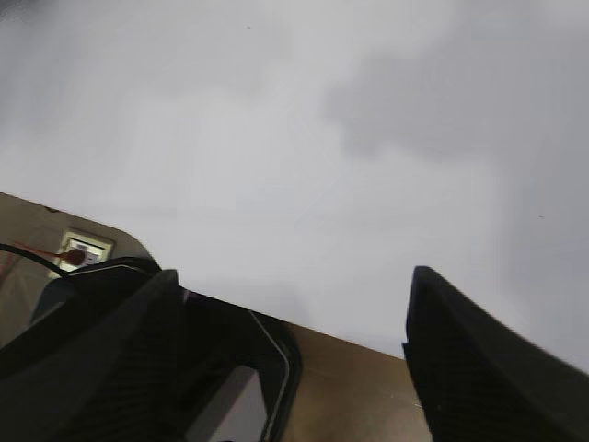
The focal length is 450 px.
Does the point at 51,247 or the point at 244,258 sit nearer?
the point at 244,258

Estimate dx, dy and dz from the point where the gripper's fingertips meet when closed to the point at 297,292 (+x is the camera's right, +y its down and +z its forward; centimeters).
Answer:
(0.2, 3.6, 19.2)

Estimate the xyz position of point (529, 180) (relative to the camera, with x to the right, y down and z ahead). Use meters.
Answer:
(0.158, -0.016, 0.309)

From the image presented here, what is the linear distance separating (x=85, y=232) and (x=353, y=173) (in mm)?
951

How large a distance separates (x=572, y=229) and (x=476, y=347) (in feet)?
0.889

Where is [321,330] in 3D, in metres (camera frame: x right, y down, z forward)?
(0.017, 0.086, 0.309)

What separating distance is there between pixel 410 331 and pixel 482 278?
213 millimetres

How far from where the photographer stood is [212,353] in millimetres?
834

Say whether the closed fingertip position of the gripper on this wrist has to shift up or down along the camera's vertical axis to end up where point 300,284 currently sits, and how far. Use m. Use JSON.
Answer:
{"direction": "down", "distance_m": 0.031}

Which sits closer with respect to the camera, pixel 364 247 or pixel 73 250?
pixel 364 247

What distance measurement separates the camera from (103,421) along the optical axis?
2.93 inches

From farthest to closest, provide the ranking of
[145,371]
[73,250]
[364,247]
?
1. [73,250]
2. [364,247]
3. [145,371]

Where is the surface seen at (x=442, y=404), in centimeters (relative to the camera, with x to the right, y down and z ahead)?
(3.1, 4.3, 9.8)

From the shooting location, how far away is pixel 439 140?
1.037 feet

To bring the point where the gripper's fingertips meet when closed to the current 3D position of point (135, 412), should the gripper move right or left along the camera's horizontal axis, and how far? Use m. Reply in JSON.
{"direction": "left", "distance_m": 0.031}

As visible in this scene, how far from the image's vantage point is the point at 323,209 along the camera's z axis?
1.040 ft

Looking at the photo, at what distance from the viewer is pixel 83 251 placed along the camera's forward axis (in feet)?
3.493

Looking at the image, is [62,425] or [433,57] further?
[433,57]

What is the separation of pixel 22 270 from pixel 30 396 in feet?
3.994

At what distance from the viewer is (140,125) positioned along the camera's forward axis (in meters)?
0.332

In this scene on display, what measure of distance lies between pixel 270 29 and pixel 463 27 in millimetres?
138

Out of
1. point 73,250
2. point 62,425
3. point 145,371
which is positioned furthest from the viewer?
point 73,250

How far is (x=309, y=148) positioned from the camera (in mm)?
322

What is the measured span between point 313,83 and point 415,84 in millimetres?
72

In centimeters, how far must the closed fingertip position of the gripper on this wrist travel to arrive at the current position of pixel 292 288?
19.5

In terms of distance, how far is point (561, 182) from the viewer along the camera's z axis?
0.307 meters

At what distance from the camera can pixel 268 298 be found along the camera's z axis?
12.36 inches
